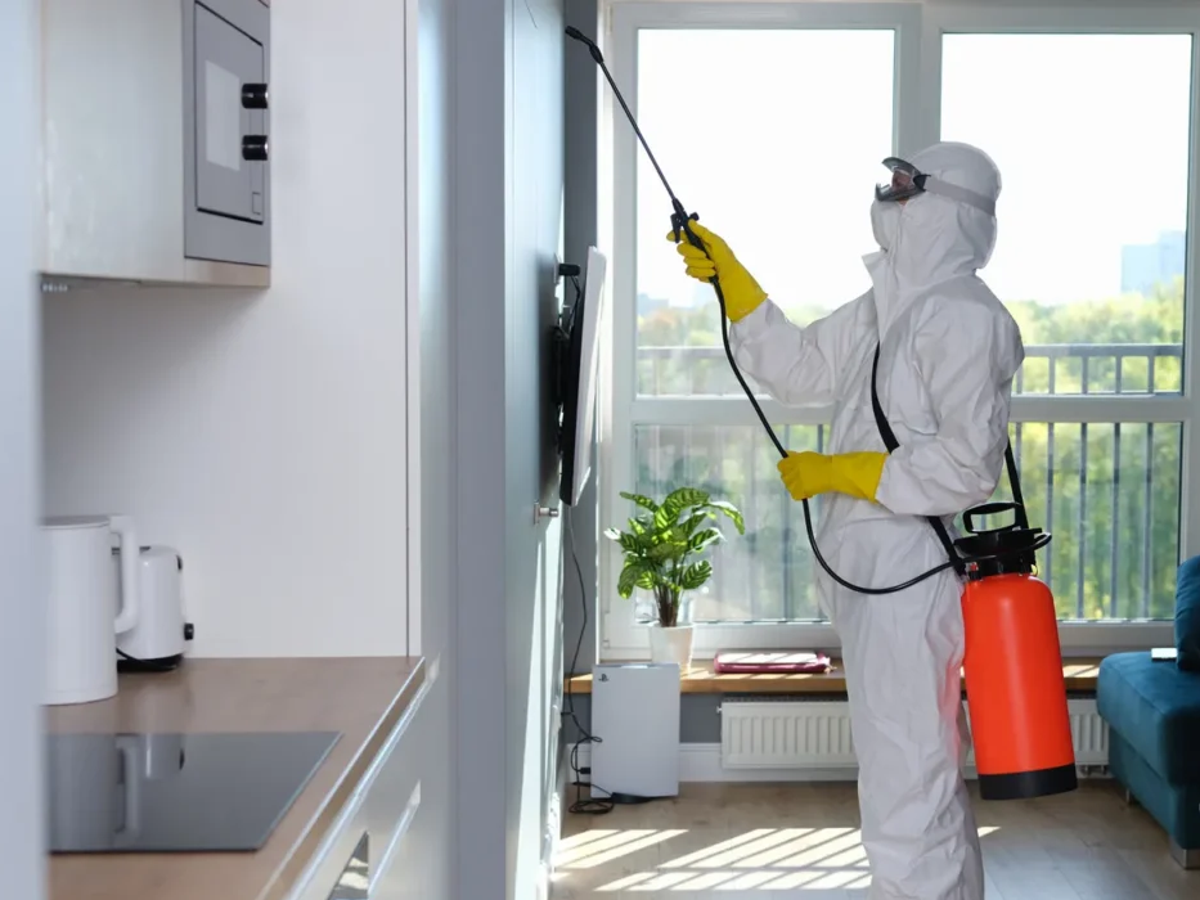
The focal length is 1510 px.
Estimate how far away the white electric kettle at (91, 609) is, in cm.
175.7
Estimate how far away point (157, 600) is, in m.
1.919
